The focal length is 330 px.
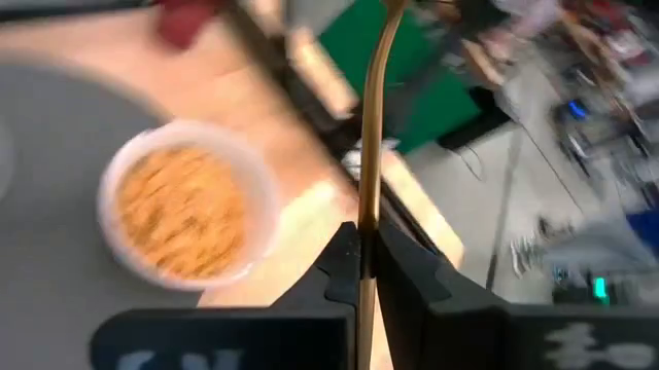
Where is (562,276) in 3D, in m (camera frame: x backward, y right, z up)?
(-3.326, 2.348, -0.935)

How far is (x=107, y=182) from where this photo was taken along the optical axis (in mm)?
304

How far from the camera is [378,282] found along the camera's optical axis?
0.296 feet

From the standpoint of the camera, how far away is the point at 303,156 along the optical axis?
2.006 feet

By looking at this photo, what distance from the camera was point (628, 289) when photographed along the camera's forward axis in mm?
2661

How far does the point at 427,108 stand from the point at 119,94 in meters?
1.687

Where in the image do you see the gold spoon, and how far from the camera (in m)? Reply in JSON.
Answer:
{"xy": [368, 122], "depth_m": 0.114}

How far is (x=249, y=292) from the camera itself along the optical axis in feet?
1.454

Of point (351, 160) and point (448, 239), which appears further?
point (448, 239)

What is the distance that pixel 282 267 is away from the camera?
1.612 feet

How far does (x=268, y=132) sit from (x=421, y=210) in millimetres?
407

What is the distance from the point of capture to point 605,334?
0.033 m

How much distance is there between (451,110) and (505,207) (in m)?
1.881

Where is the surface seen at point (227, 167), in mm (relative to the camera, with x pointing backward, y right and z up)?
(-425, -129, 22)

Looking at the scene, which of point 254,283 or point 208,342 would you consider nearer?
point 208,342

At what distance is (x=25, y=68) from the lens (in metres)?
0.381

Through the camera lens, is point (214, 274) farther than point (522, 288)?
No

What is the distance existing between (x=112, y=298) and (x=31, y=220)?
0.361 ft
